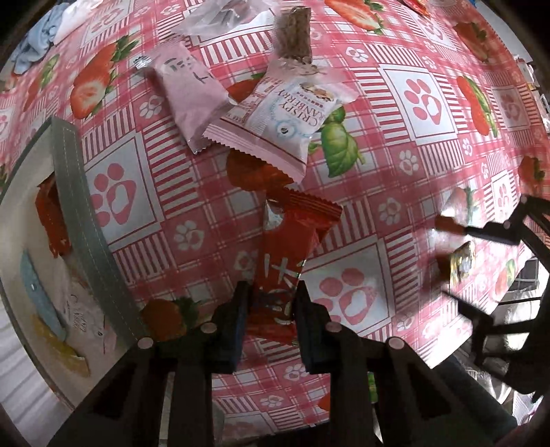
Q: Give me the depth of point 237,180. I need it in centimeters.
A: 11.5 centimeters.
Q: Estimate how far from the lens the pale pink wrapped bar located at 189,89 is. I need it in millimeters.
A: 98 millimeters.
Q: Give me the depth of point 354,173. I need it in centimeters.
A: 11.7 centimeters.
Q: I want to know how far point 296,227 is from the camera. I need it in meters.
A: 0.098 meters.
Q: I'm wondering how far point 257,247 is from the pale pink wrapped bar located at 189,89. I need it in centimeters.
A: 10.4 centimeters.
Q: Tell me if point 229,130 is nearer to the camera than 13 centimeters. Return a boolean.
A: True
